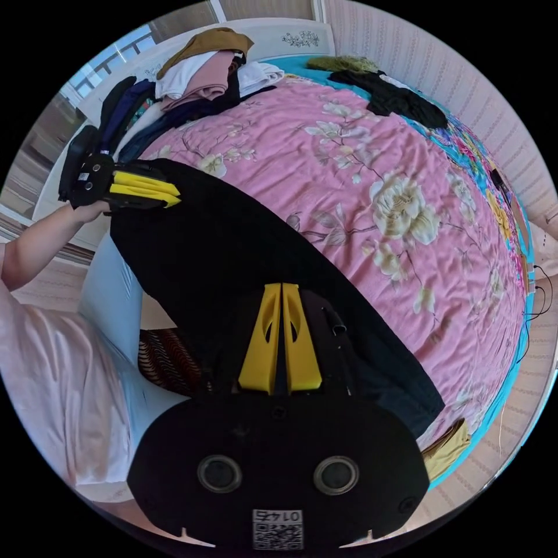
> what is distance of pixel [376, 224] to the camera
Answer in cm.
37.5 cm or so.
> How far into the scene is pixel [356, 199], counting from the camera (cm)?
Depth: 39.6 cm.
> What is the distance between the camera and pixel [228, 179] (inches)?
I'd say 16.9 in.
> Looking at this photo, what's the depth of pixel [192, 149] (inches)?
Somewhere near 19.1 in.
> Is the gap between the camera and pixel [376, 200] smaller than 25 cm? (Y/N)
N
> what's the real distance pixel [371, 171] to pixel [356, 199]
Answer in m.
Straight line: 0.155 m.
